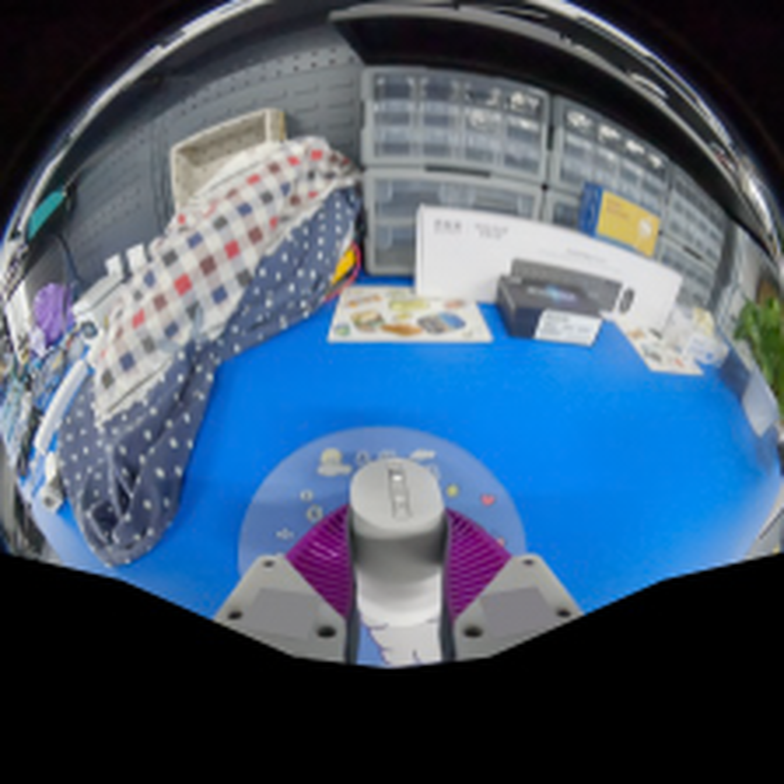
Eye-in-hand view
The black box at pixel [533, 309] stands 5.3 cm high.
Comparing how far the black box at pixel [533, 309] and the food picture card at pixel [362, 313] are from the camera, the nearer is the black box.
